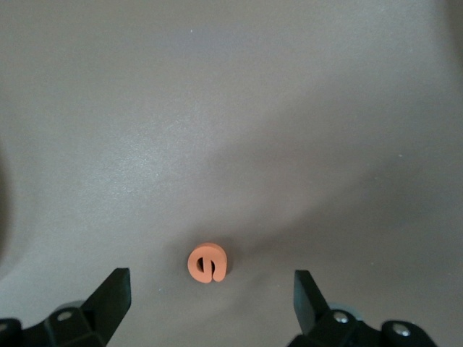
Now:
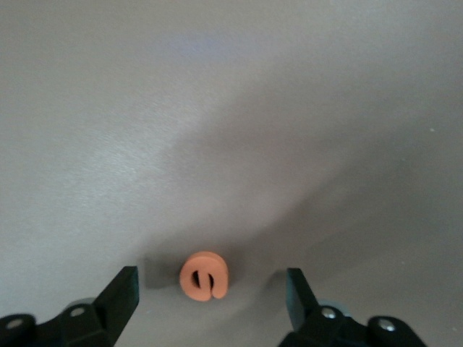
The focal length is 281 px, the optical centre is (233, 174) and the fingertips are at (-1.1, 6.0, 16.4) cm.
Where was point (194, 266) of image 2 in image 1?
[199, 254]
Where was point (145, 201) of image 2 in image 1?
[163, 199]
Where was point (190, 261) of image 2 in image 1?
[197, 249]
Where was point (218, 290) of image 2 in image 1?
[218, 274]
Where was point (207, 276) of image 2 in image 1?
[210, 262]
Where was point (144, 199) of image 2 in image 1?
[162, 197]
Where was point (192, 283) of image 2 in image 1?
[197, 267]
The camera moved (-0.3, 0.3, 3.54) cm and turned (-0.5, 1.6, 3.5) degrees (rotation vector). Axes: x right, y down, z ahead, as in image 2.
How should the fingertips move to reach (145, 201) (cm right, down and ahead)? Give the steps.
In image 1: (163, 199)
Lens distortion: small, but there's too little parallax to triangulate reliably
Estimated depth ≈ 15.4 cm
Right of the camera = (x - centre x) × depth / focal length = (145 - 233) × 15.4 / 281 = -4.8 cm
Down from the camera = (y - centre y) × depth / focal length = (201 - 174) × 15.4 / 281 = 1.5 cm
From the fingertips = (right, down, depth) - fingertips = (-4.8, 1.5, 15.4) - (-1.1, 6.0, 16.4) = (-3.7, -4.5, -1.0) cm
If I closed now, would that point be between the fingertips? no
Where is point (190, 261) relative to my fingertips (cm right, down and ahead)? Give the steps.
In image 1: (197, 249)
Lens distortion: small
Without the rotation = (197, 249) rotated by (0.5, -1.6, -3.5) degrees = (194, 249)
Shift in y = 249 - 261 = -12 px
Pixels from centre = 249 - 174 = 75 px
Depth = (focal length × move down - pixels from centre × move ahead) / shift = (281 × 0.3 - 75 × 3.54) / (-12) = (84.3 - 265.5) / (-12) = -181.2 / (-12) = 15.1 cm
Right of the camera = (x - centre x) × depth / focal length = (190 - 233) × 15.1 / 281 = -2.3 cm
Down from the camera = (y - centre y) × depth / focal length = (261 - 174) × 15.1 / 281 = 4.7 cm
From the fingertips = (right, down, depth) - fingertips = (-2.3, 4.7, 15.1) - (-1.1, 6.0, 16.4) = (-1.2, -1.3, -1.3) cm
If I closed now, would that point be between the fingertips? maybe
